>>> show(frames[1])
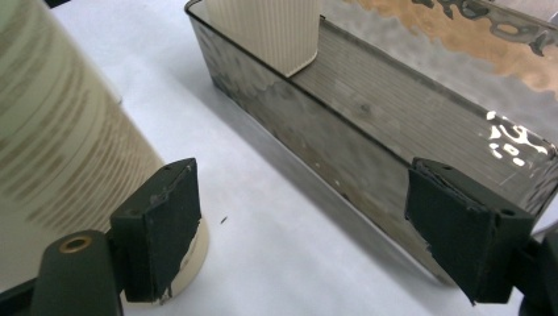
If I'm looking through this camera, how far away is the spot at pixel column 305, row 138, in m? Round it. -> The depth is 0.19 m.
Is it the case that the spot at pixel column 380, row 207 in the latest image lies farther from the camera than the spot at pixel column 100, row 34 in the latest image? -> Nope
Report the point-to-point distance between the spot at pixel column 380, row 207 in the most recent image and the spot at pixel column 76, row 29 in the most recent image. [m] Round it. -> About 0.39 m apart.
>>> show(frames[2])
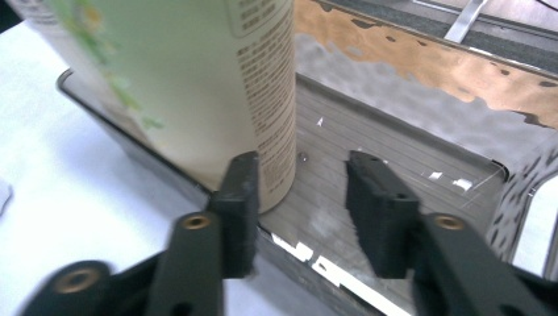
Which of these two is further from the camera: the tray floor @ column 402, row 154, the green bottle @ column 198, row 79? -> I think the tray floor.
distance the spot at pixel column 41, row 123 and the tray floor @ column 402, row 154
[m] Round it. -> Straight line: 0.31 m.
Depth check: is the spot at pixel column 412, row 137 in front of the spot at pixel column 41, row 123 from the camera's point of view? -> Yep
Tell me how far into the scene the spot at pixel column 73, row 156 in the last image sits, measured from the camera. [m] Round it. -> Close to 0.24 m.
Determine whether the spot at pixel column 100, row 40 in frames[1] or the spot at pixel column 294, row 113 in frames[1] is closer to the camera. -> The closer one is the spot at pixel column 294, row 113 in frames[1].
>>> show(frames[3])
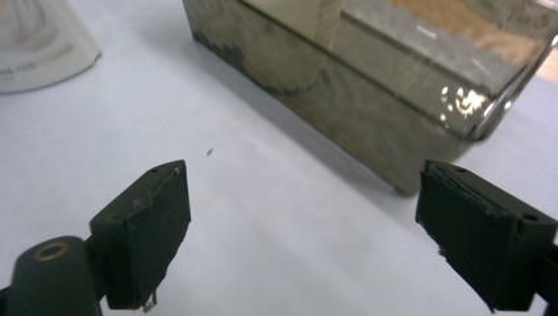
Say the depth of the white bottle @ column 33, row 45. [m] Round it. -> 0.24 m from the camera.
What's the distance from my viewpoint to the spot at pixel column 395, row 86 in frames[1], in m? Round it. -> About 0.26 m from the camera.
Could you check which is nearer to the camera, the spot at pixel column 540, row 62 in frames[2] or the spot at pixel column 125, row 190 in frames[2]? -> Looks like the spot at pixel column 125, row 190 in frames[2].
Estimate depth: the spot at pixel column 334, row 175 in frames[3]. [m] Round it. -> 0.21 m.
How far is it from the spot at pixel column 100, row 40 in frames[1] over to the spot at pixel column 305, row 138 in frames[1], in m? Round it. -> Somewhere around 0.29 m.
